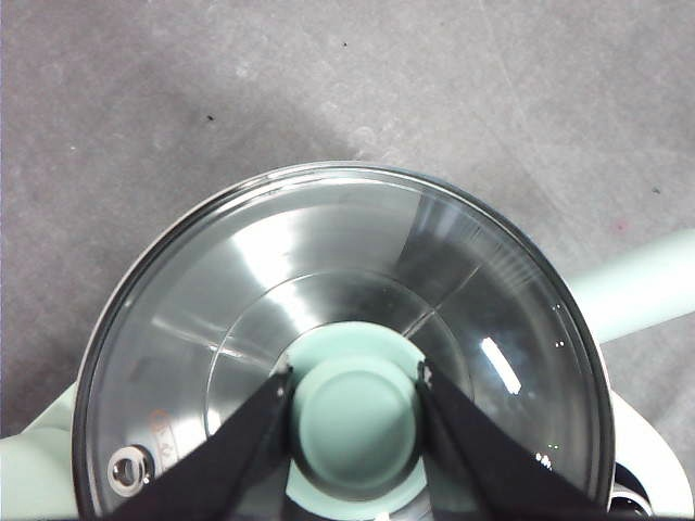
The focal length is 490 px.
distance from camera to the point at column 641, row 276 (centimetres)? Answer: Around 18.6 cm
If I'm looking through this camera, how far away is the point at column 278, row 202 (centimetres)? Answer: Around 15.9 cm
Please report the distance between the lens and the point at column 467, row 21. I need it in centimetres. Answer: Around 34.5 cm
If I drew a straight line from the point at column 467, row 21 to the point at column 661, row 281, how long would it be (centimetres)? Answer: Around 23.9 cm
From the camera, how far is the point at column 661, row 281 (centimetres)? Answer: Around 18.6 cm
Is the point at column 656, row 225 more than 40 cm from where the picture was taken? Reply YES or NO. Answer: NO
